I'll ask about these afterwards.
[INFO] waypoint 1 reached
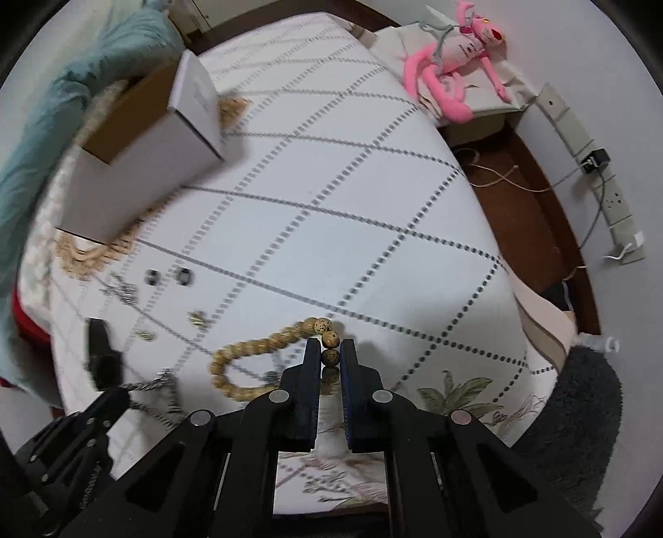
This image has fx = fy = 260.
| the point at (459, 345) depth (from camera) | 13.3 cm |
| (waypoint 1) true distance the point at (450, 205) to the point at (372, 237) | 5.7 cm |
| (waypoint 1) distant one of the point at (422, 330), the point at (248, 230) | the point at (248, 230) |
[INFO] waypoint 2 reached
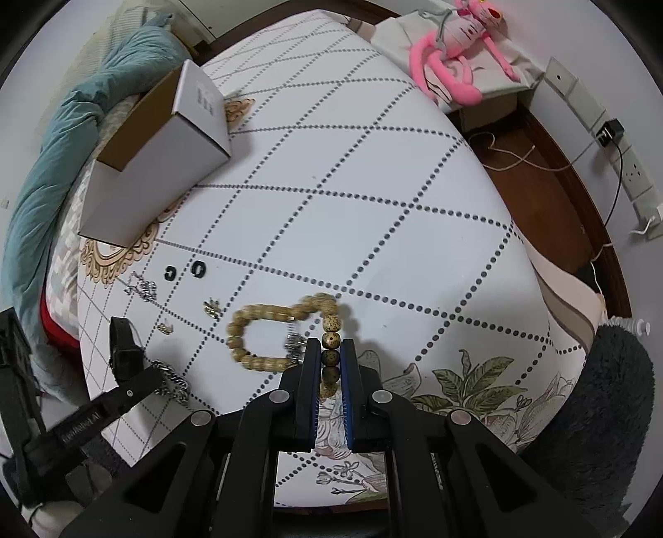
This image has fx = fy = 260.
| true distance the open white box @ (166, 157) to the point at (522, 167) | 76.1 cm |
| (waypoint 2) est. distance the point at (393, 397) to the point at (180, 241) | 20.9 cm |
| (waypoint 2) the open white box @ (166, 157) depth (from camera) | 15.7 cm |
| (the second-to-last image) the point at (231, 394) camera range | 14.9 cm |
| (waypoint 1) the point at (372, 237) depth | 15.2 cm |
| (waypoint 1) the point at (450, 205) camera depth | 14.6 cm |
